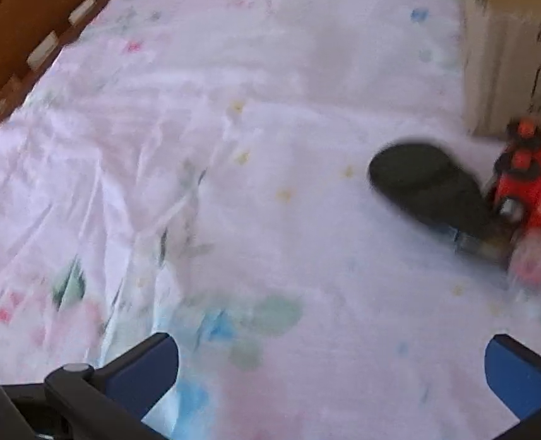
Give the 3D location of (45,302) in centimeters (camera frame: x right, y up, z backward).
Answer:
(-11.1, -3.9, -20.9)

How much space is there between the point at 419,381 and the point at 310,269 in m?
0.065

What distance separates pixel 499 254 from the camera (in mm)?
159

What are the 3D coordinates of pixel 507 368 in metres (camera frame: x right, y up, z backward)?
(0.064, -0.041, -0.113)

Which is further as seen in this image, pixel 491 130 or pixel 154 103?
pixel 154 103

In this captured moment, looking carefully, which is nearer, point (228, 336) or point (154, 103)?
point (228, 336)

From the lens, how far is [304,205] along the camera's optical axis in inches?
8.56

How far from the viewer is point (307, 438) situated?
15.4 centimetres

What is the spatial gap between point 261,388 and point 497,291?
0.102 meters

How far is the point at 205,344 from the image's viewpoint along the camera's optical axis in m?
0.181

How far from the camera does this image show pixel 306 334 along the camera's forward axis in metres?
0.179

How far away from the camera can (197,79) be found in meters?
0.293

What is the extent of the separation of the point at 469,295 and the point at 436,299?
14 mm

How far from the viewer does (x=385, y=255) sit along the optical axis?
0.195 meters

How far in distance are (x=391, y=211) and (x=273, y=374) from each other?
0.090 metres

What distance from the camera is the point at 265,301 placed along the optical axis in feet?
0.626

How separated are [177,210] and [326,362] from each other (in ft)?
0.338

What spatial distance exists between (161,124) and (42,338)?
0.456ft

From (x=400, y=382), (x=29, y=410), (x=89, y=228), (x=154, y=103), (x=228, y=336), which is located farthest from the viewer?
(x=154, y=103)

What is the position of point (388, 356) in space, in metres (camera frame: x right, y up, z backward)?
(0.044, -0.052, -0.168)

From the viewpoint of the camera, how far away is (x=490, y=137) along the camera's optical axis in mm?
221

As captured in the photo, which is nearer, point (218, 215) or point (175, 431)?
point (175, 431)

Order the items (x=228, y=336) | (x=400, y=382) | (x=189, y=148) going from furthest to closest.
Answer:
(x=189, y=148) → (x=228, y=336) → (x=400, y=382)
